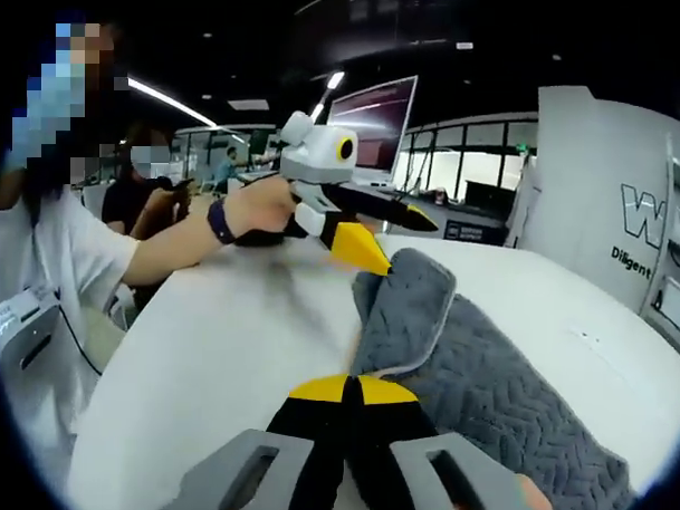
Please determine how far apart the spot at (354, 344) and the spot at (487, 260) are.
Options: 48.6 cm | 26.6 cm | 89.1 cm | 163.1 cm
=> 48.6 cm
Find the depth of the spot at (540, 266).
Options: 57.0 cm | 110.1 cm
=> 57.0 cm
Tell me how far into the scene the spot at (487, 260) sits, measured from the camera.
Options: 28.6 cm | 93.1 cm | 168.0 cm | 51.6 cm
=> 51.6 cm
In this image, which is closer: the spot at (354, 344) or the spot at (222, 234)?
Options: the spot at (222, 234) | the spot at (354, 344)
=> the spot at (354, 344)
